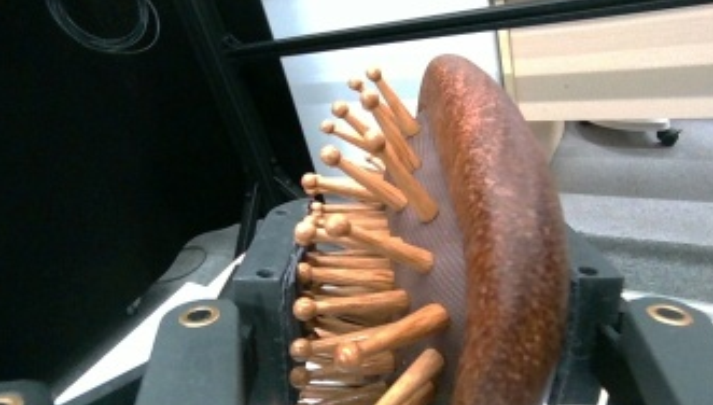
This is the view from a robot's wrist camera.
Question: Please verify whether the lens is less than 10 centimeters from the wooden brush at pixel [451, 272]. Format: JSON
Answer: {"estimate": true}

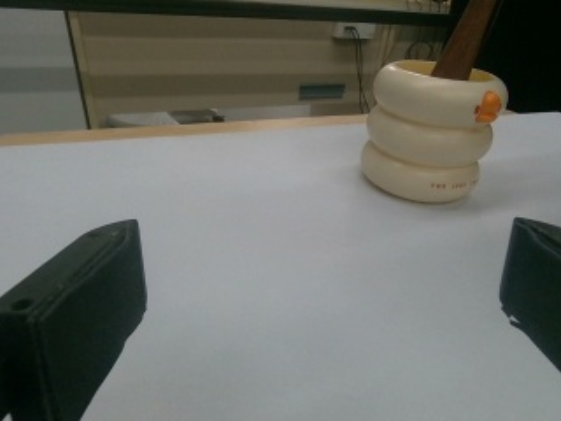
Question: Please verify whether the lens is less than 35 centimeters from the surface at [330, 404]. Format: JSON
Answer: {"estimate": true}

